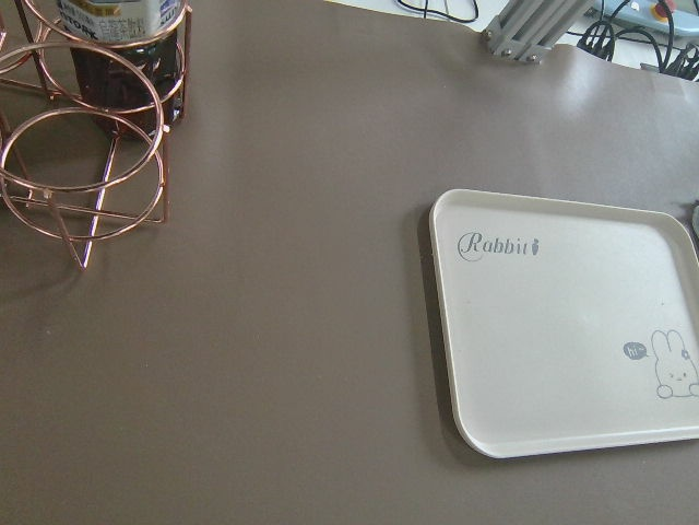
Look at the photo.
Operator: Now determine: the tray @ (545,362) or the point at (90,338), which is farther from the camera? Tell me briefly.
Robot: It's the tray @ (545,362).
